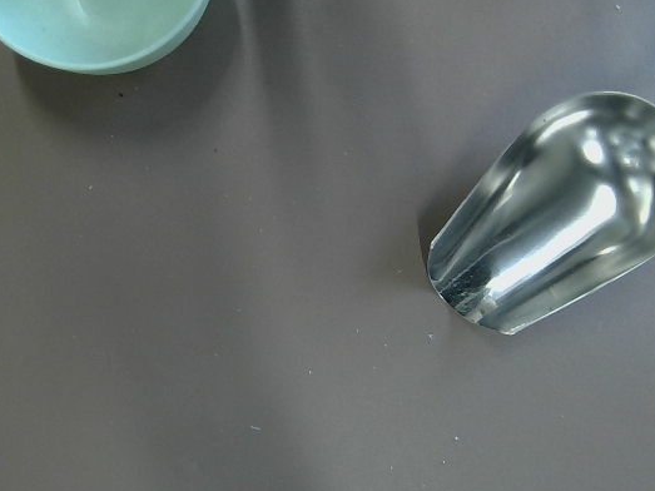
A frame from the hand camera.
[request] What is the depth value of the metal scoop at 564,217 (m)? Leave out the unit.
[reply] 0.322
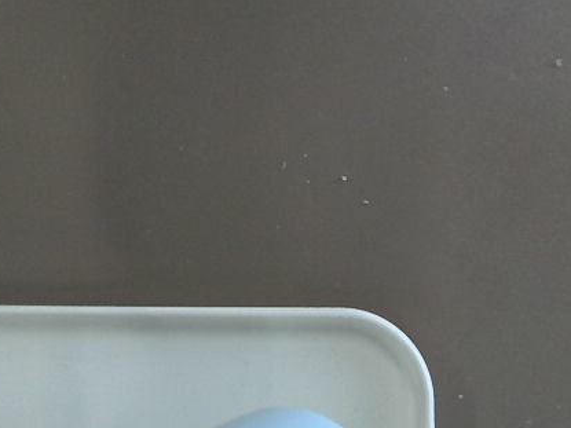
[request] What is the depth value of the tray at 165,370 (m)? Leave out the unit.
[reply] 0.267
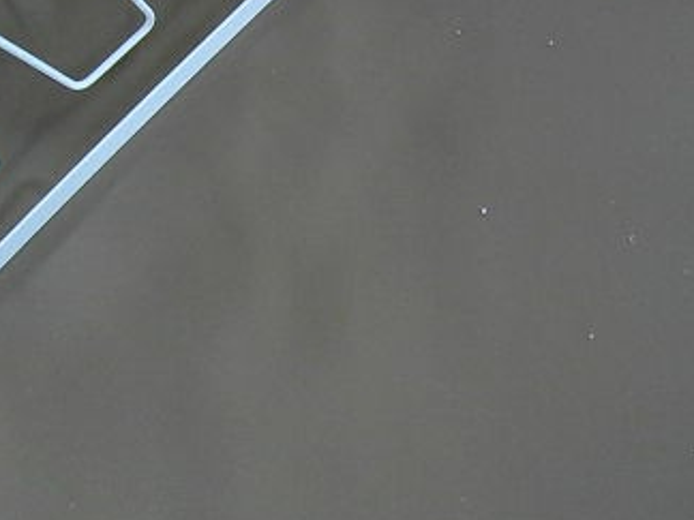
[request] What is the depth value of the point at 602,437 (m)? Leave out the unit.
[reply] 0.383
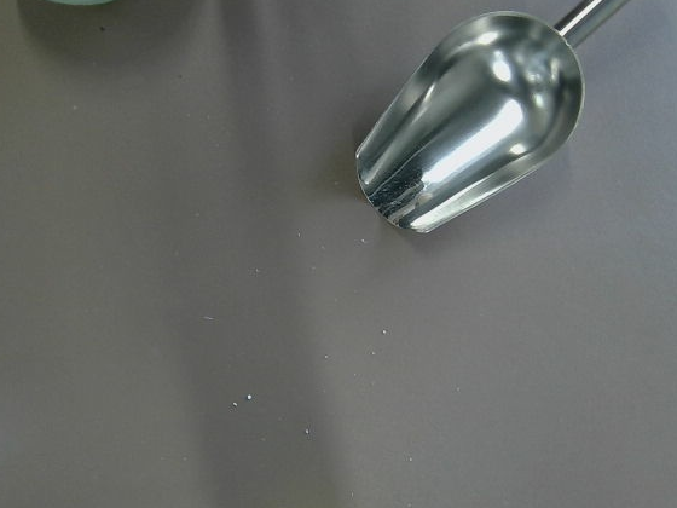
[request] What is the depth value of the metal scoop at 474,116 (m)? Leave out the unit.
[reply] 0.344
